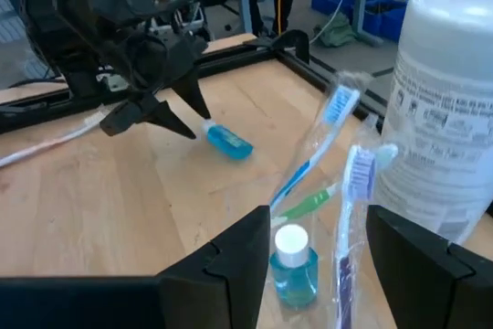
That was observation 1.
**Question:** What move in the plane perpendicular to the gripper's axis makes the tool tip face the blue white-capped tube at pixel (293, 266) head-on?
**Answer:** Left 8 millimetres; down 78 millimetres.

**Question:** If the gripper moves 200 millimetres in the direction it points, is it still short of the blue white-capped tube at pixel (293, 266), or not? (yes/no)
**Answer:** No.

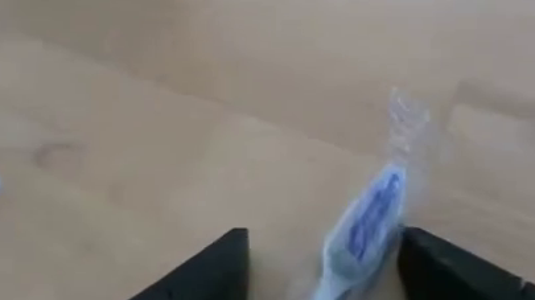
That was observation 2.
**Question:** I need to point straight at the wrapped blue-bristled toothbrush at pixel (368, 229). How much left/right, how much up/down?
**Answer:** Right 11 millimetres; up 3 millimetres.

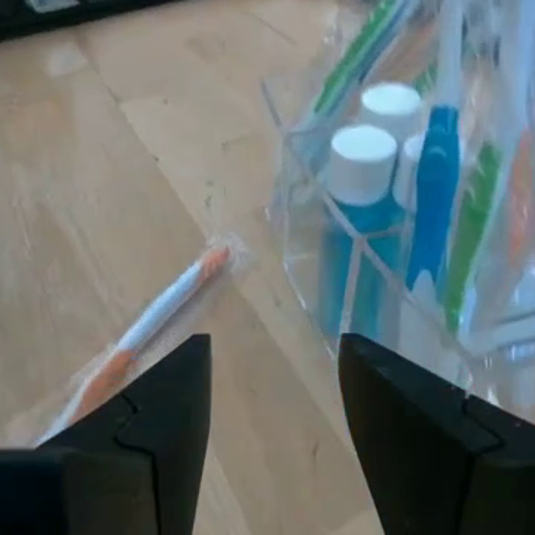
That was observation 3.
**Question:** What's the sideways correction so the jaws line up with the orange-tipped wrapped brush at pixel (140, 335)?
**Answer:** Left 51 millimetres.

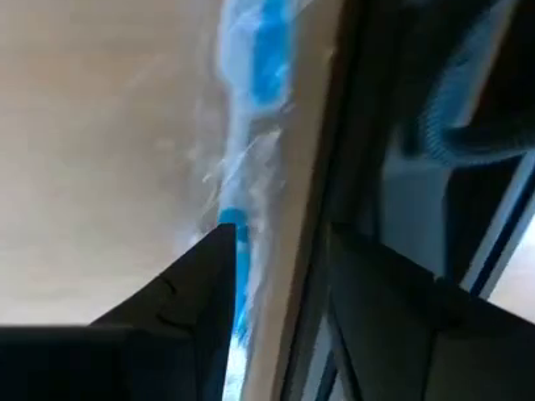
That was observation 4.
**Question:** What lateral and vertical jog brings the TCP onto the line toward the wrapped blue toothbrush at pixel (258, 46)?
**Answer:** Left 6 millimetres; up 47 millimetres.

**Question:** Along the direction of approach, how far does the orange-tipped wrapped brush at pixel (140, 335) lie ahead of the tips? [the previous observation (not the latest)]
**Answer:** 101 millimetres.

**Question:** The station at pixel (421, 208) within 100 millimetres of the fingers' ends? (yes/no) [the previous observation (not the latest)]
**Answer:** Yes.

